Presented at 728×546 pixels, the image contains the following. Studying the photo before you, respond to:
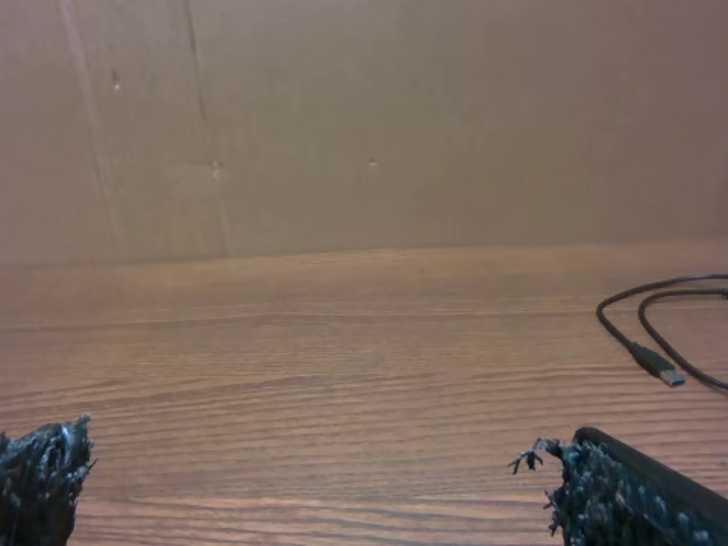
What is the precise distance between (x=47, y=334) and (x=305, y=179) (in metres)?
0.330

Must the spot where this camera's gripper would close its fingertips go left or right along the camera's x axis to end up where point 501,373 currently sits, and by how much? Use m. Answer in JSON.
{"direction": "right", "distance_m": 0.116}

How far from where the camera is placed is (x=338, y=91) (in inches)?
22.00

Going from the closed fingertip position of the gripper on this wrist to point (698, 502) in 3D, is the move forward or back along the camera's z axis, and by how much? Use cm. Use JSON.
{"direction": "back", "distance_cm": 2.6}

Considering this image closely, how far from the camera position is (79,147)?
578 millimetres

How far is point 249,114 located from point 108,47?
17.3 cm

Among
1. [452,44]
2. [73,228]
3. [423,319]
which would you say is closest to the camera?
[423,319]

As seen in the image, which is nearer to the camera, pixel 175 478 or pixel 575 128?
pixel 175 478

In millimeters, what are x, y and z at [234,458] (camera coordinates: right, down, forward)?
(-88, 126, 328)

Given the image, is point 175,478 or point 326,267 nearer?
point 175,478

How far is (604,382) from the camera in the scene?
388 millimetres

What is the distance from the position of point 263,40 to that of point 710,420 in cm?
53.2

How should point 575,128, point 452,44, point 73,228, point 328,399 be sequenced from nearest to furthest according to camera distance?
point 328,399 < point 452,44 < point 575,128 < point 73,228

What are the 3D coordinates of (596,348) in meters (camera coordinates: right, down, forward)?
(0.195, 0.063, 0.428)

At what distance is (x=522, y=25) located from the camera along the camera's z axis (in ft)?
1.755

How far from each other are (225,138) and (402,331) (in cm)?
31.6

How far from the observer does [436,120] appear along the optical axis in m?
0.573

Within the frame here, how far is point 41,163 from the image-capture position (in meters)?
0.584

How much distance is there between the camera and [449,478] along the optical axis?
0.311 m

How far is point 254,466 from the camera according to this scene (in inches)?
12.71

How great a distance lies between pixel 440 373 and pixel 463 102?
323 mm

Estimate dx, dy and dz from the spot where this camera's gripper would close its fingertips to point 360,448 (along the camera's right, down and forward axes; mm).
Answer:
(4, 84, 240)

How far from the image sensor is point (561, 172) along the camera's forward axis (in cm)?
60.0

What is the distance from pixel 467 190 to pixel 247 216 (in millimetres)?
275

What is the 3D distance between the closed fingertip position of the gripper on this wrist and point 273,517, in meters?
0.227

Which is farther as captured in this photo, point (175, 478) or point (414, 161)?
point (414, 161)

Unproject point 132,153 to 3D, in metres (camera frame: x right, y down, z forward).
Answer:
(-0.283, -0.146, 0.582)
